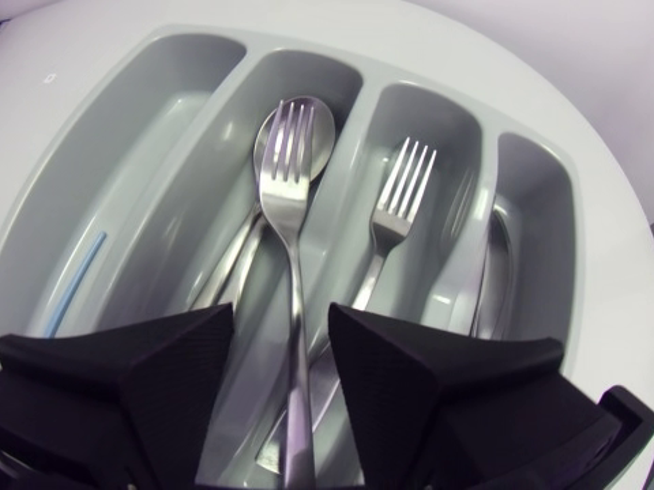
shallower of the spoon at (318, 125) and the spot at (233, 82):
the spot at (233, 82)
range delta the fork at (296, 204) minus the spot at (176, 365):
77 millimeters
distance from the spoon at (318, 125) to the fork at (296, 204):
50 millimeters
true distance the spot at (158, 134) to the spot at (284, 328):
158 millimeters
the spot at (72, 18) distance from lens:
266 millimeters
real distance the spot at (233, 82) to the spot at (345, 255):
104 millimeters
greater camera distance (the spot at (345, 255), the spot at (284, 328)):
the spot at (345, 255)
